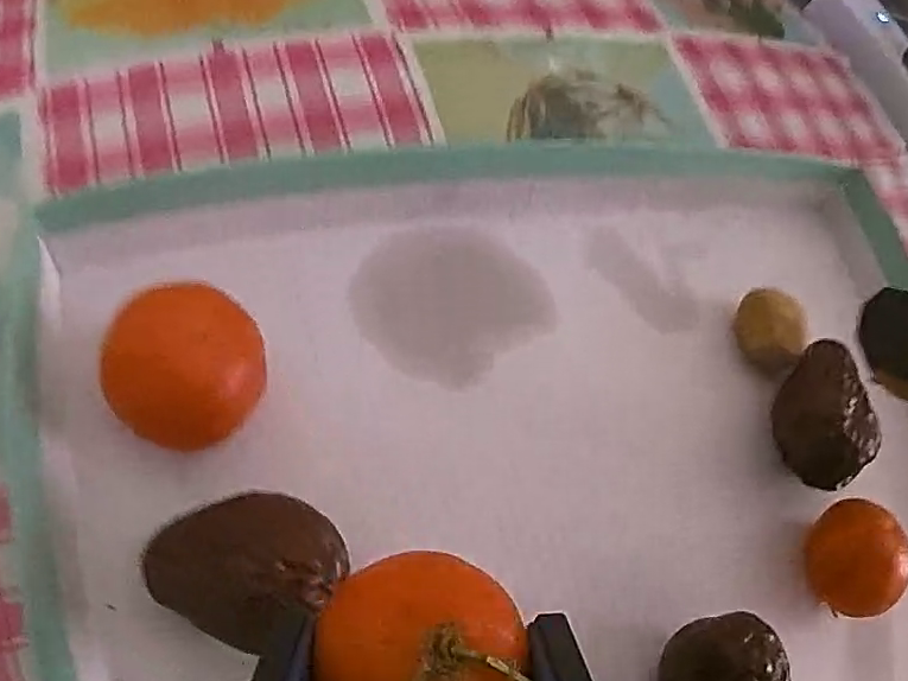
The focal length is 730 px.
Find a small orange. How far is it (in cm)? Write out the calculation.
Pixel: (185, 361)
Edge pixels: (124, 423), (240, 306)
Span in pixels = √((240 − 124)² + (423 − 306)²) = 165 px
Actual span ≈ 3.7 cm
Depth = focal length × actual span / span in pixels = 730 × 3.7 / 165 = 16.4 cm
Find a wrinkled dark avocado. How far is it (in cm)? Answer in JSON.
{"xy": [825, 425], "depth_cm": 18.7}
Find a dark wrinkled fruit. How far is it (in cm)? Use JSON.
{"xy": [232, 565], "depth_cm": 14.3}
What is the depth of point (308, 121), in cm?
21.1
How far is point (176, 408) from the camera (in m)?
0.151
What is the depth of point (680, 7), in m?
0.272
